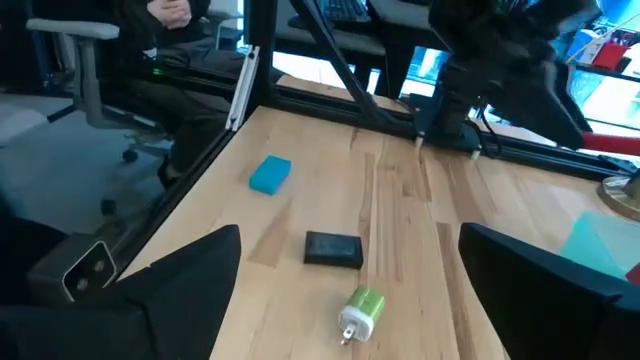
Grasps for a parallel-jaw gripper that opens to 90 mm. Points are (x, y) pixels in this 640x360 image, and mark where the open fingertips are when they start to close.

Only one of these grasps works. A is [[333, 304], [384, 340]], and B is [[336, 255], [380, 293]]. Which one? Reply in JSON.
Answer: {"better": "A", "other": "misses"}

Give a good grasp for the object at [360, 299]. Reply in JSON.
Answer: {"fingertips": [[333, 306], [382, 339]]}

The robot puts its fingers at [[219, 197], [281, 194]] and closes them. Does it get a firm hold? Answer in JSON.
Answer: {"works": false, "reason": "slips"}

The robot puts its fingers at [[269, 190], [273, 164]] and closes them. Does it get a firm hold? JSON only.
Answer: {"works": false, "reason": "too_narrow"}

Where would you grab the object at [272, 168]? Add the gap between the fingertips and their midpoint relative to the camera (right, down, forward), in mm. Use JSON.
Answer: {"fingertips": [[252, 170], [291, 183]], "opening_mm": 58, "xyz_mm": [-75, -4, 444]}

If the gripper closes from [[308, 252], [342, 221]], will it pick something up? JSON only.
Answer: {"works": false, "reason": "finger_hits_object"}

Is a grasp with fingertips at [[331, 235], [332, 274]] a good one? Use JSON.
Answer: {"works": true}

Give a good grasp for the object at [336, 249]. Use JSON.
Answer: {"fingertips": [[322, 281], [338, 229]]}

